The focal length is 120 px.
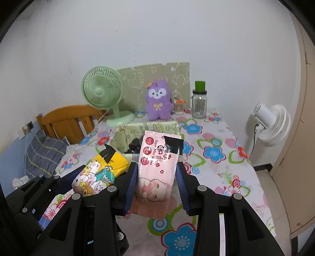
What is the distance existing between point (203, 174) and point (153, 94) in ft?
1.486

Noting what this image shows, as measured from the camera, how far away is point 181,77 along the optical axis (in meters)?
0.617

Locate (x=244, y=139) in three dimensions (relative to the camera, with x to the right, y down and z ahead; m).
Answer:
(0.693, 0.032, 0.769)

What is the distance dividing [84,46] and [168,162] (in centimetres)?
87.2

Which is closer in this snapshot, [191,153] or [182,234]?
[182,234]

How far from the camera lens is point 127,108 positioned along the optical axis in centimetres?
75.3

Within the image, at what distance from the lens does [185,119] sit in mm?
592

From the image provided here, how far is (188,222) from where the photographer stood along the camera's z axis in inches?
8.06

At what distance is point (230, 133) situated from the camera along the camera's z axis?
1.477ft

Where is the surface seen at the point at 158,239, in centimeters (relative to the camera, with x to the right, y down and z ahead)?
(0.3, 21.1, 17.9)

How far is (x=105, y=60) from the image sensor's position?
1.926ft

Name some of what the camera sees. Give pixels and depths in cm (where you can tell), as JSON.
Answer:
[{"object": "yellow pack", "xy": [98, 173], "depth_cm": 11.3}, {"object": "white fan", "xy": [272, 122]}, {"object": "floral cloth", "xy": [217, 157], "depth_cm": 35.2}]

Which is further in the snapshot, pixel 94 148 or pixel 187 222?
pixel 94 148

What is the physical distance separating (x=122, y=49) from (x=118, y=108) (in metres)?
0.351

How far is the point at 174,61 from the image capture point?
1.878 ft

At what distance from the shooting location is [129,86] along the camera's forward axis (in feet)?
2.217

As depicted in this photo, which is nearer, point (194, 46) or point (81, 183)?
point (81, 183)

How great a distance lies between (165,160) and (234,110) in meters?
0.768
